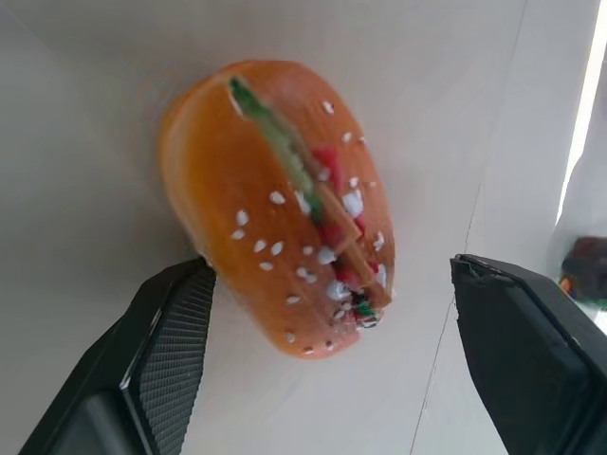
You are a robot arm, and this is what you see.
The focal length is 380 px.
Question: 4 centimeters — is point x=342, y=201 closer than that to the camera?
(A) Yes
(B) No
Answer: (B)

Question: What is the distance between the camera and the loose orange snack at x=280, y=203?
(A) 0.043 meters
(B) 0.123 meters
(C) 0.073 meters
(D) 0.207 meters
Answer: (C)

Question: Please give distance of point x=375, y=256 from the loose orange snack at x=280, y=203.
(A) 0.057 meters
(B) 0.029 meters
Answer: (B)

